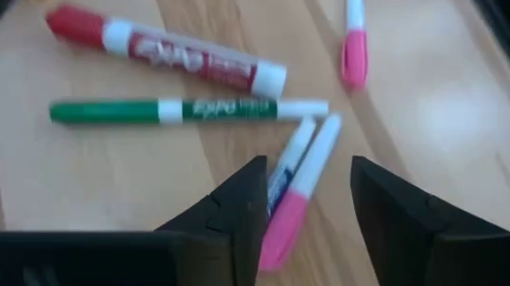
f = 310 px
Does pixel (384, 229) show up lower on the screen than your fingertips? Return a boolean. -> True.
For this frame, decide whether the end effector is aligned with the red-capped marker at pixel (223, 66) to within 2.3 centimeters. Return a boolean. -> false
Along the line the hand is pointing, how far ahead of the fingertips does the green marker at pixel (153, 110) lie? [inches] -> For the fingertips to be even with the green marker at pixel (153, 110), the arm must advance 1.7 inches.
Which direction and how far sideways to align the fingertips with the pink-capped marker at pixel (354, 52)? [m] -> The sideways correction needed to align the end effector with the pink-capped marker at pixel (354, 52) is 0.033 meters right.
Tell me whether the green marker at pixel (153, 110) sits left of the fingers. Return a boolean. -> true
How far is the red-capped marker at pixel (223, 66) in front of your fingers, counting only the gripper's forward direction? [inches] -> Looking down the gripper's axis, the fingertips are behind the red-capped marker at pixel (223, 66) by 2.4 inches.
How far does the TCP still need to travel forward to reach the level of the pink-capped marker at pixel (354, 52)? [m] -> Along the gripper's pointing direction, the pink-capped marker at pixel (354, 52) lies ahead of the fingertips by 0.096 meters.
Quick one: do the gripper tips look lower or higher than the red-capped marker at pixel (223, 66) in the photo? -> The gripper tips are lower in the photo.
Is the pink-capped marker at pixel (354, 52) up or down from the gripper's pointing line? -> In the gripper's own frame, the vertical direction toward the pink-capped marker at pixel (354, 52) is up.
